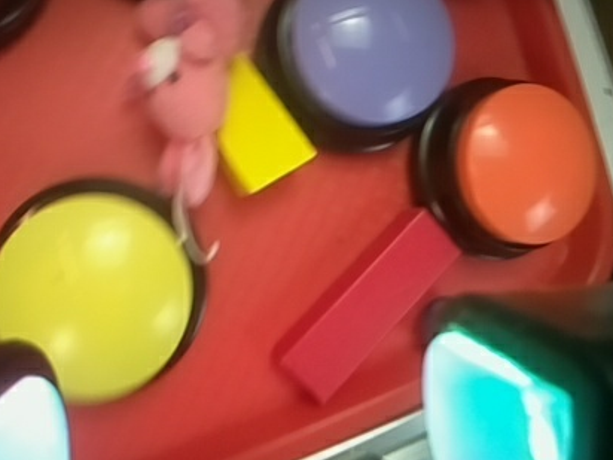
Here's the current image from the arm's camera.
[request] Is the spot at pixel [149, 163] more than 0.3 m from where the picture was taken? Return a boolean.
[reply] false
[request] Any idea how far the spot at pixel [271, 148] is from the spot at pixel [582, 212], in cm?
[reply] Just about 14.5 cm.
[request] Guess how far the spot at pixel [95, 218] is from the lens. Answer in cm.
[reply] The spot at pixel [95, 218] sits about 16.8 cm away.
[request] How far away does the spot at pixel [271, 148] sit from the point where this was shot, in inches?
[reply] About 7.8 in.
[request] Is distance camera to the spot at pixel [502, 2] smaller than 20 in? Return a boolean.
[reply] true
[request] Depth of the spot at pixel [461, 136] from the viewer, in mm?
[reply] Depth: 217 mm.
